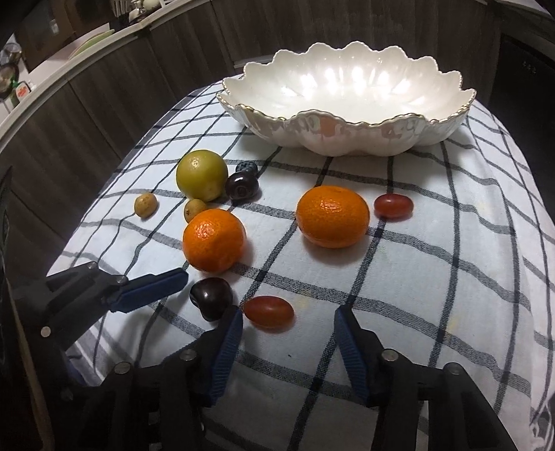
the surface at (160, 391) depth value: 50 mm
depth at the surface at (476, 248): 122 mm
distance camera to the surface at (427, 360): 95 mm
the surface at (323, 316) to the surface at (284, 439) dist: 78 mm
